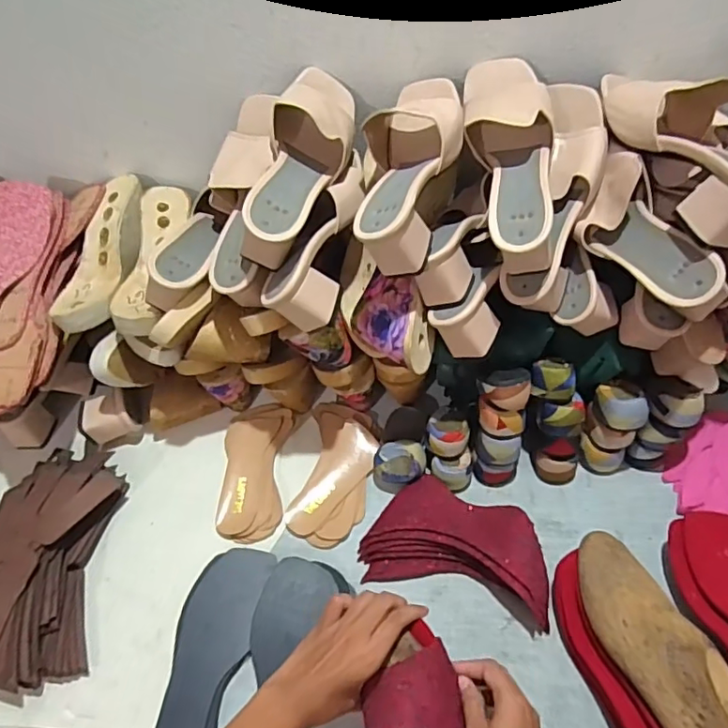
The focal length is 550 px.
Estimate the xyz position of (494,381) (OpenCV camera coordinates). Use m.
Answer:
(0.144, 0.019, 0.609)

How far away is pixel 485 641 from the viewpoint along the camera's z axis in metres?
0.578

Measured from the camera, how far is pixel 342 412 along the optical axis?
0.746 meters

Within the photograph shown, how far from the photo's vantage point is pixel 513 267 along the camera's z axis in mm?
562

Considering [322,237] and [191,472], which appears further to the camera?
[191,472]

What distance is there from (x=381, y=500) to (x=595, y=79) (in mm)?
532

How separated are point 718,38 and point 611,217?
0.754ft

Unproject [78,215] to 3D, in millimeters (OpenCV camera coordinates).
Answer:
(-364, -189, 705)

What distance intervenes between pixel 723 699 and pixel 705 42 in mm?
618

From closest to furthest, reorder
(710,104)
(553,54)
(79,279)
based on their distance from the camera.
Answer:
(710,104) → (553,54) → (79,279)

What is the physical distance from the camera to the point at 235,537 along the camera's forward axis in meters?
0.654

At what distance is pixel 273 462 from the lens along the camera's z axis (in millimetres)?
705

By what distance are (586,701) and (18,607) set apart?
58.0cm

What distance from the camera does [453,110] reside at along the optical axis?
1.771 ft

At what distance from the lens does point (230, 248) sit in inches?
22.92

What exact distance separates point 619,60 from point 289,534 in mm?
634

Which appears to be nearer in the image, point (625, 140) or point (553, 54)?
point (625, 140)

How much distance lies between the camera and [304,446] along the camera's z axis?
727 millimetres

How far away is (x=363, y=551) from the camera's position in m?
0.639

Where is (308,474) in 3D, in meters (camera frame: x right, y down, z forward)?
(-0.070, 0.139, 0.696)

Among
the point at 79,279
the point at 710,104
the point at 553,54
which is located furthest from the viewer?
the point at 79,279

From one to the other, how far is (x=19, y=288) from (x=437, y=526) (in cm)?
55.7
